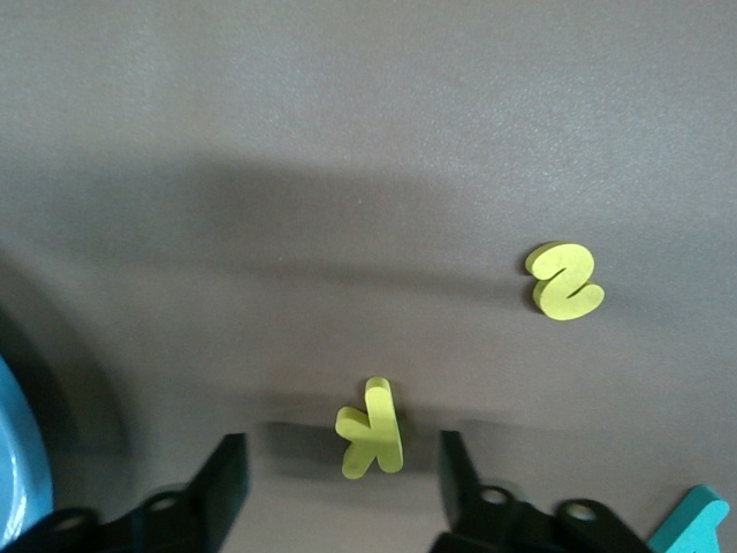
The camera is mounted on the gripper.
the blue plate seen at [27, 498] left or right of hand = left
